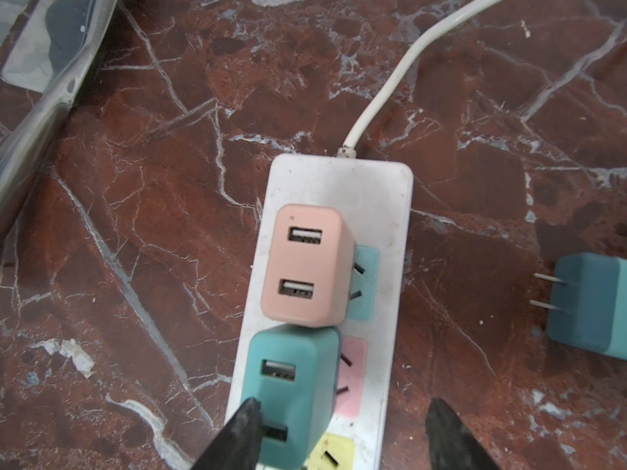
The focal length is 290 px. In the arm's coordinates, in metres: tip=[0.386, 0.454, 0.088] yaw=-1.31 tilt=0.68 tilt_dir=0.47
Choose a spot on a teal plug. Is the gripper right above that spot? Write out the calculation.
Teal plug: at (292, 389)
Spot straight below the gripper: (359, 380)
Error right in the picture ≈ -0.017 m
Error up in the picture ≈ 0.007 m (measured parallel to the ground, though from here the point appears below the landing spot)
Picture right, in the arm's axes = (cos(yaw), sin(yaw)) = (cos(-1.31), sin(-1.31)) = (0.258, -0.966)
Picture up, in the arm's axes = (-sin(yaw), cos(yaw)) = (0.966, 0.258)
Move = error right × picture right + error up × picture up = -0.017 × (0.258, -0.966) + 0.007 × (0.966, 0.258) = (0.002, 0.018) m
New position = tip + move = (0.386, 0.454) + (0.002, 0.018) = (0.388, 0.472) m
Length of the move = √(0.002² + 0.018²) = 0.018 m
Lined up (within 0.02 m)? 0.018 < 0.02, so yes
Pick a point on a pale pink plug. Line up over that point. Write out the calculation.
Pale pink plug: at (303, 264)
Spot straight below the gripper: (359, 380)
Error right in the picture ≈ -0.014 m
Error up in the picture ≈ 0.045 m
Picture right, in the arm's axes = (cos(yaw), sin(yaw)) = (cos(-1.31), sin(-1.31)) = (0.258, -0.966)
Picture up, in the arm's axes = (-sin(yaw), cos(yaw)) = (0.966, 0.258)
Move = error right × picture right + error up × picture up = -0.014 × (0.258, -0.966) + 0.045 × (0.966, 0.258) = (0.040, 0.025) m
New position = tip + move = (0.386, 0.454) + (0.040, 0.025) = (0.426, 0.479) m
Length of the move = √(0.040² + 0.025²) = 0.047 m
Lined up already (within 0.02 m)? 0.047 ≥ 0.02, so no
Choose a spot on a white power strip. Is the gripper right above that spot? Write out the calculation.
White power strip: at (385, 199)
Spot straight below the gripper: (359, 380)
Error right in the picture ≈ 0.015 m
Error up in the picture ≈ 0.083 m
Picture right, in the arm's axes = (cos(yaw), sin(yaw)) = (cos(-1.31), sin(-1.31)) = (0.258, -0.966)
Picture up, in the arm's axes = (-sin(yaw), cos(yaw)) = (0.966, 0.258)
Move = error right × picture right + error up × picture up = 0.015 × (0.258, -0.966) + 0.083 × (0.966, 0.258) = (0.084, 0.007) m
New position = tip + move = (0.386, 0.454) + (0.084, 0.007) = (0.470, 0.461) m
Length of the move = √(0.084² + 0.007²) = 0.084 m
Lined up (within 0.02 m)? 0.084 ≥ 0.02, so no
